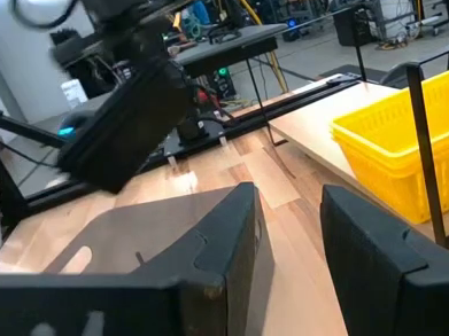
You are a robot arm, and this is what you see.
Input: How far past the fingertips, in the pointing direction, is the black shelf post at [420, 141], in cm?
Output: Around 12.4 cm to go.
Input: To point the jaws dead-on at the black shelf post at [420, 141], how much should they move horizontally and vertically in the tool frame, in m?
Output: It's 0.094 m right and 0.034 m down in the gripper's frame.
